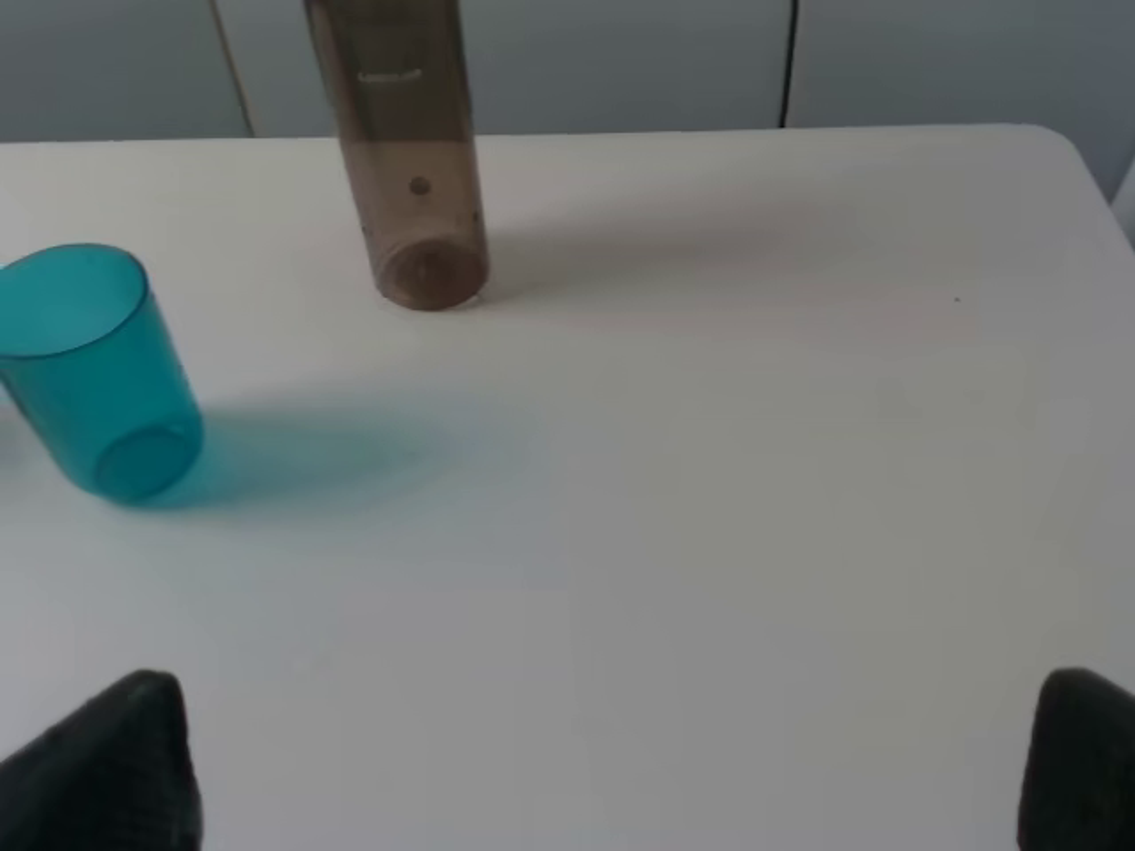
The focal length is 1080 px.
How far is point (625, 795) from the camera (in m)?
0.380
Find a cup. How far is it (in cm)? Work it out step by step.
Position in the image: (93, 373)
Edge pixels: (44, 250), (140, 501)
Size in the image = √((140 - 44)² + (501 - 250)²) = 269 px
Actual size ≈ 11.3 cm
Depth = focal length × actual size / size in the image = 1080 × 11.3 / 269 = 45.4 cm
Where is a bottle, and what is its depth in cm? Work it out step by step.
Position in the image: (392, 57)
Edge pixels: (345, 158), (472, 143)
Size in the image = √((472 - 345)² + (158 - 143)²) = 128 px
Actual size ≈ 6.0 cm
Depth = focal length × actual size / size in the image = 1080 × 6.0 / 128 = 50.6 cm
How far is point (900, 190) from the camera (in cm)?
62.6
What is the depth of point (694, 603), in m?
0.433
